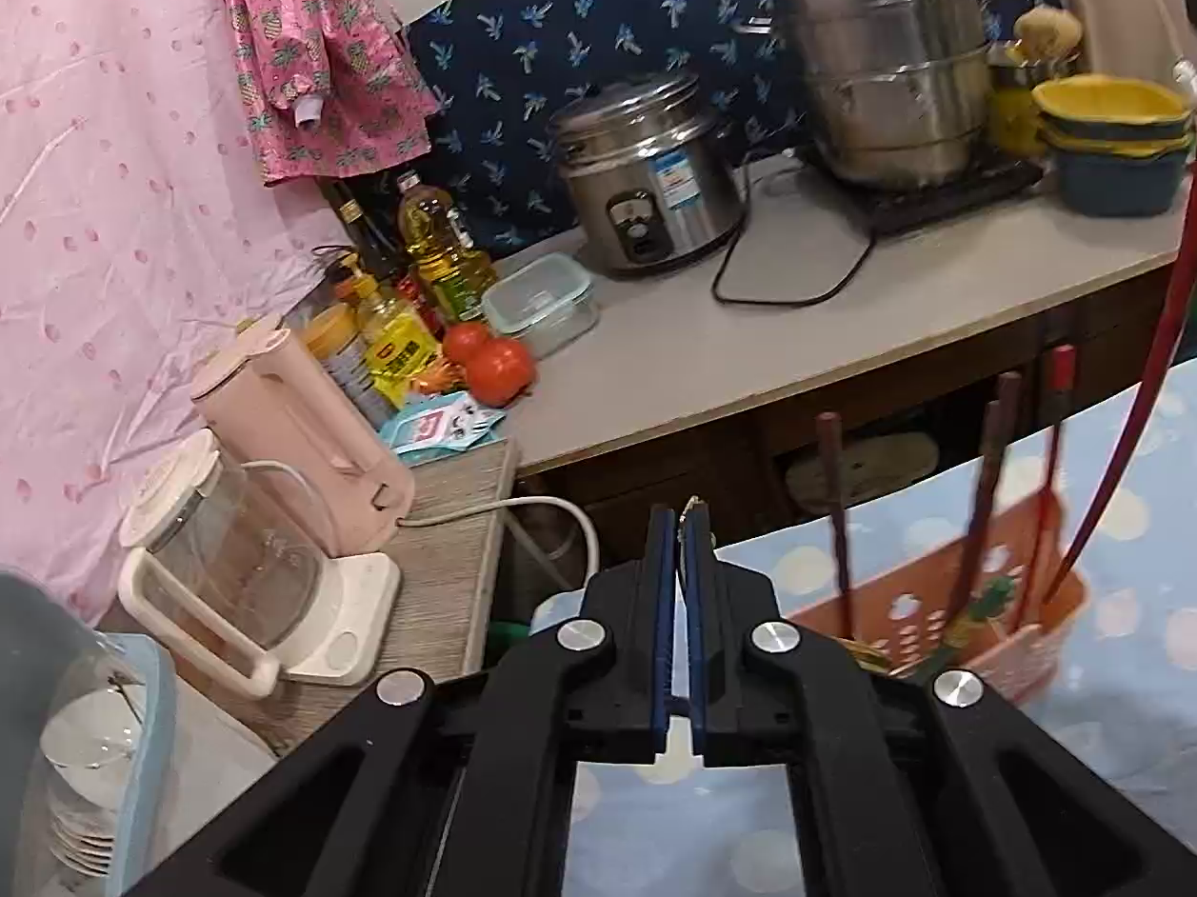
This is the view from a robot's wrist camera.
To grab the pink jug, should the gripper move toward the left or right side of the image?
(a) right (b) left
b
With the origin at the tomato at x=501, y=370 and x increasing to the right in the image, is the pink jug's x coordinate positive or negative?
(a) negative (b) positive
a
